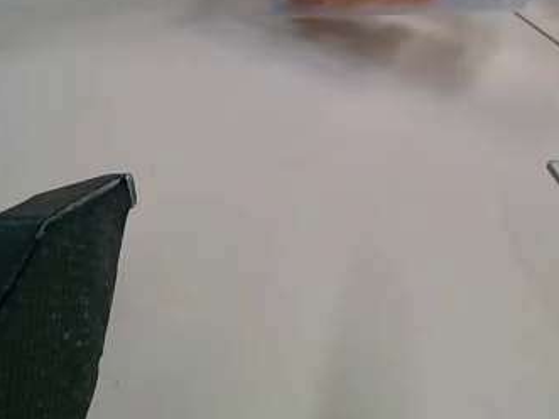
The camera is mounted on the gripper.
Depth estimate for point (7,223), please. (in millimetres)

76 millimetres

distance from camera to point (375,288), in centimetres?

23.4 centimetres

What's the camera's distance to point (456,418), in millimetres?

192 millimetres

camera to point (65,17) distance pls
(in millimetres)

374 millimetres

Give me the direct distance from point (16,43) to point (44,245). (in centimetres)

30.1 centimetres

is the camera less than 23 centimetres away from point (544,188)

no

